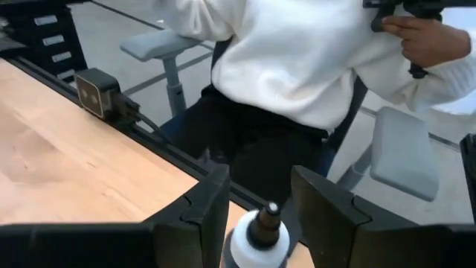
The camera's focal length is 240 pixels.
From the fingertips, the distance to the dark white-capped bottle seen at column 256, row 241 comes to 1.2 inches.
